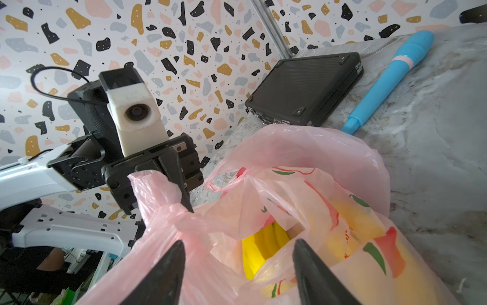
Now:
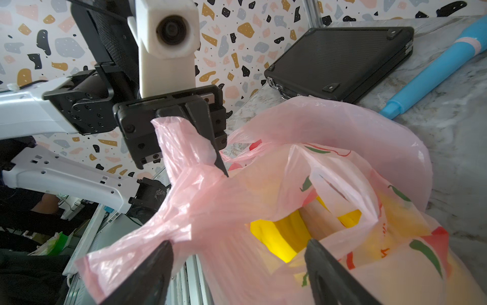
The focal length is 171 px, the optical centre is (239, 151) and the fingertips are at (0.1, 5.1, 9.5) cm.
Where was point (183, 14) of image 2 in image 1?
[142, 102]
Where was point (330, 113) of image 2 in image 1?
[295, 136]
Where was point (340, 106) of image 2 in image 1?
[302, 129]
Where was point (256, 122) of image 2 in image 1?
[237, 152]
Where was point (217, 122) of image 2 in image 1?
[191, 163]
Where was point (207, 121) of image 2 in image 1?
[176, 168]
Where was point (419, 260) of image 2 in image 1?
[368, 261]
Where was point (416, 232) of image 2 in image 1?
[374, 235]
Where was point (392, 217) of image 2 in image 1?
[355, 224]
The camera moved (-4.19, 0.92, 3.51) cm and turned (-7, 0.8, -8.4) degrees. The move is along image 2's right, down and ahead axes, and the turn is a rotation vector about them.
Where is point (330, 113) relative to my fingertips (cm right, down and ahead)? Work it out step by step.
Same point in image 1: (295, 136)
Lens distortion: small
With the camera's turn undone = (295, 136) rotated by (7, -0.8, 8.4) degrees = (296, 123)
Shift in x = 296 - 330 = -34 px
Pixels from centre = 296 - 239 = 57 px
Depth = (focal length · move right - pixels from centre · move ahead) / shift = (171 · (-4.19) - 57 · 3.51) / (-34) = (-716.49 - 200.07) / (-34) = -916.56 / (-34) = 27.0 cm
Right of the camera ≈ 14.4 cm
Down from the camera ≈ -5.6 cm
From the fingertips = (right, down, depth) - fingertips = (14.4, -5.6, 27.0) - (0.1, 5.1, 9.5) = (14.3, -10.7, 17.5) cm
If I closed now, would that point be between the fingertips? no
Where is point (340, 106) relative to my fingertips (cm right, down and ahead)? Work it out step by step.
Same point in image 1: (302, 129)
Lens distortion: small
With the camera's turn undone = (302, 129) rotated by (7, -0.8, 8.4) degrees = (305, 117)
Shift in x = 305 - 340 = -35 px
Pixels from centre = 305 - 239 = 66 px
Depth = (focal length · move right - pixels from centre · move ahead) / shift = (171 · (-4.19) - 66 · 3.51) / (-35) = (-716.49 - 231.66) / (-35) = -948.15 / (-35) = 27.1 cm
Right of the camera ≈ 16.0 cm
Down from the camera ≈ -6.7 cm
From the fingertips = (right, down, depth) - fingertips = (16.0, -6.7, 27.1) - (0.1, 5.1, 9.5) = (15.9, -11.8, 17.6) cm
If I closed now, would that point be between the fingertips? no
